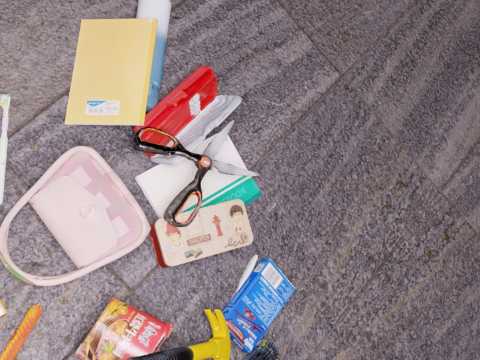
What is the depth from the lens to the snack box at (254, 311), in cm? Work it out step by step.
Edge pixels: (282, 273), (231, 339)
Physical span parallel to the image plane ≈ 15.2 cm
Span in the image = √((282 - 231)² + (339 - 273)²) = 83 px
Focal length ≈ 610 px
Depth = focal length · physical span / span in the image = 610 · 15.2 / 83 = 111.7 cm
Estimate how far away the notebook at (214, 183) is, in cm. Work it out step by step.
Edge pixels: (153, 210), (243, 163)
Physical span parallel to the image plane ≈ 19.0 cm
Span in the image = √((243 - 153)² + (210 - 163)²) = 102 px
Depth = focal length · physical span / span in the image = 610 · 19.0 / 102 = 113.6 cm
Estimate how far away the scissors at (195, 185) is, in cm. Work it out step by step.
Edge pixels: (145, 127), (187, 226)
Physical span parallel to the image plane ≈ 18.3 cm
Span in the image = √((187 - 145)² + (226 - 127)²) = 108 px
Depth = focal length · physical span / span in the image = 610 · 18.3 / 108 = 103.4 cm
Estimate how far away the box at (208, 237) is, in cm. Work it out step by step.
Edge pixels: (153, 245), (249, 220)
Physical span parallel to the image plane ≈ 17.6 cm
Span in the image = √((249 - 153)² + (245 - 220)²) = 99 px
Depth = focal length · physical span / span in the image = 610 · 17.6 / 99 = 108.4 cm
